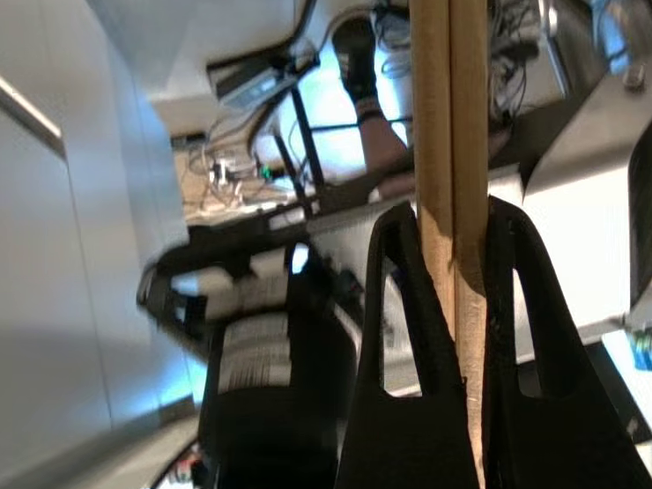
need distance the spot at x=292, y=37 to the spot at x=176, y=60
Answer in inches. distance from the spot at x=292, y=37 to the spot at x=176, y=60 is roughly 10.3 in
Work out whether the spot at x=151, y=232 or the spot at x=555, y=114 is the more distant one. Comparing the spot at x=151, y=232 with the spot at x=555, y=114, the object at greater depth is the spot at x=151, y=232.
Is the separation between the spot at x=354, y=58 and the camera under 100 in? Yes
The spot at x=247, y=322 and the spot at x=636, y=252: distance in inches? The actual distance between the spot at x=247, y=322 and the spot at x=636, y=252 is close to 8.3 in.
